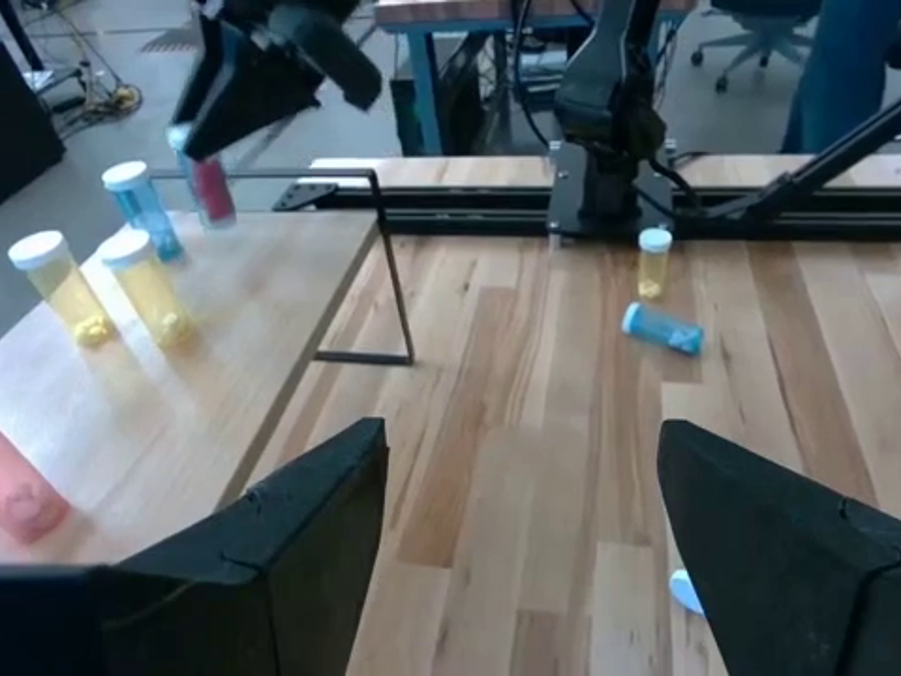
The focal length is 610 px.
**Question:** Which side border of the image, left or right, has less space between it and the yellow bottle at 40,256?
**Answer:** left

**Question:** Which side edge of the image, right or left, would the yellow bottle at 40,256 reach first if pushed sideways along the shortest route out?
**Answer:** left

